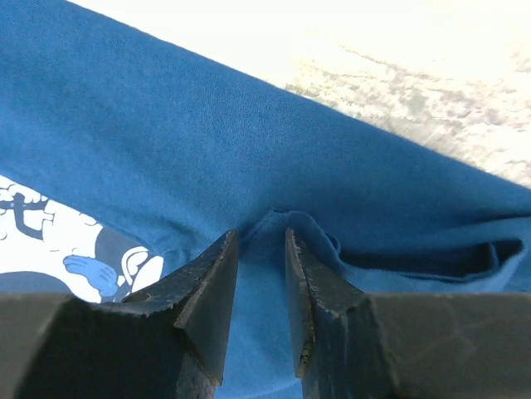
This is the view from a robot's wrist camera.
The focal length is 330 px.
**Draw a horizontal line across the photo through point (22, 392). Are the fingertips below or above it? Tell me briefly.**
The fingertips appear above point (22, 392) in the photo.

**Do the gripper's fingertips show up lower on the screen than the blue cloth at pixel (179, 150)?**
Yes.

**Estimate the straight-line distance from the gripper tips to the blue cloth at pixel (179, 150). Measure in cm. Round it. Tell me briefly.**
Estimated at 5 cm.

